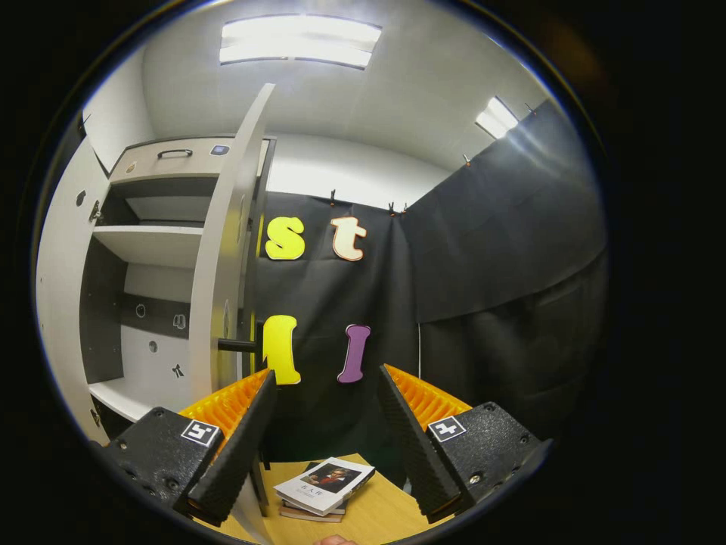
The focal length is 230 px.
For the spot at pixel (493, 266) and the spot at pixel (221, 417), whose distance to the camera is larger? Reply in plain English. Of the spot at pixel (493, 266) and the spot at pixel (221, 417), the one farther from the camera is the spot at pixel (493, 266).
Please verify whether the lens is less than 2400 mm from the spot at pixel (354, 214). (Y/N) Y
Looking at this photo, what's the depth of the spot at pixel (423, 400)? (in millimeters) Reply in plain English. The distance from the camera to the spot at pixel (423, 400) is 100 mm.
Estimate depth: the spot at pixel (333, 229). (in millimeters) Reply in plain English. Seen from the camera, the spot at pixel (333, 229) lies at a depth of 976 mm.
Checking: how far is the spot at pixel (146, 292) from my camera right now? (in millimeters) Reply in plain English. Along the camera's viewing axis, the spot at pixel (146, 292) is 455 mm out.
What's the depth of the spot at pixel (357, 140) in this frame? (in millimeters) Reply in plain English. The distance from the camera to the spot at pixel (357, 140) is 1476 mm.
